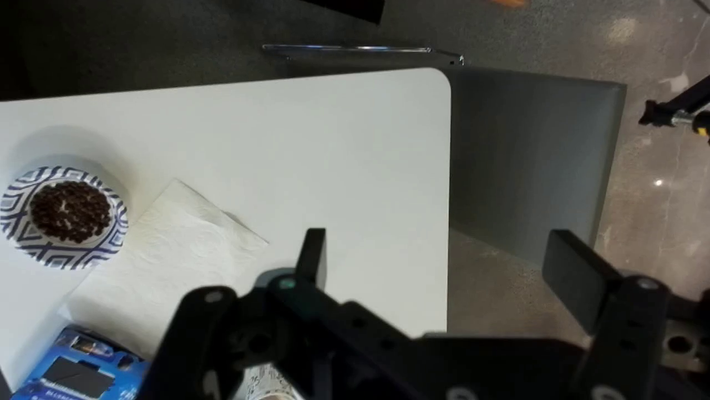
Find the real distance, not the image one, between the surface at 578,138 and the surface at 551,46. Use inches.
36.8in
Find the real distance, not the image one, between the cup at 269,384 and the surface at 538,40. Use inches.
60.3in
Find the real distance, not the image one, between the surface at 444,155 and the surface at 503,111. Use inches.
12.7in
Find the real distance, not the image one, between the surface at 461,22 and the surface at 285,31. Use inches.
24.8in
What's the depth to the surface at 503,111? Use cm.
95.7cm
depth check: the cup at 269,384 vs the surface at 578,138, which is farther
the surface at 578,138
